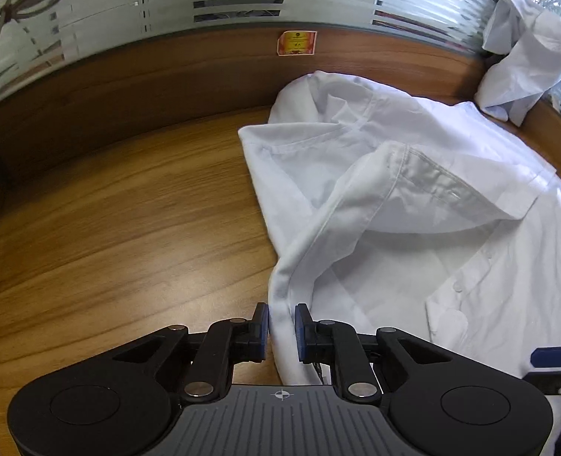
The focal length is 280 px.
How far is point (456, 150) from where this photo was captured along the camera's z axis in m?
0.357

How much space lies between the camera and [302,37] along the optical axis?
33.3 cm

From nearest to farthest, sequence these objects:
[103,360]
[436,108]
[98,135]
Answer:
[103,360] < [98,135] < [436,108]

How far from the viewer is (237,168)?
29.7 centimetres

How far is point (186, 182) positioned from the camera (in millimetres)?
279

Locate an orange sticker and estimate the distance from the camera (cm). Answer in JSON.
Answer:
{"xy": [296, 43], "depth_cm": 33.8}

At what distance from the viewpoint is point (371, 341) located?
88mm

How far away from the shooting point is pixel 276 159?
267 millimetres

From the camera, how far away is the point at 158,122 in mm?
336

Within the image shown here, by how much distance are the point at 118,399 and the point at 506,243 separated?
36.3 centimetres

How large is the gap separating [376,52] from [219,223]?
402mm

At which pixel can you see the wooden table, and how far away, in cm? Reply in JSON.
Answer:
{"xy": [118, 225], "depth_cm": 23.9}

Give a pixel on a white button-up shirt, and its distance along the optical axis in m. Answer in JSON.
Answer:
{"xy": [416, 206], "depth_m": 0.203}

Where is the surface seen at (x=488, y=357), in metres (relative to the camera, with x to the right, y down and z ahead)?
(0.170, 0.105, 0.161)

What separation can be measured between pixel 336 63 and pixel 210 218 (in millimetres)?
328

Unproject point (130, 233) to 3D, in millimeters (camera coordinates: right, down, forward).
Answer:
(-141, 4, 234)

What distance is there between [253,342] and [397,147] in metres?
0.165

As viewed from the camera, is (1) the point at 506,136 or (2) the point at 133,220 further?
(1) the point at 506,136

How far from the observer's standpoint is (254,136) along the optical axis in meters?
0.267

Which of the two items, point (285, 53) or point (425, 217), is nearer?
point (425, 217)
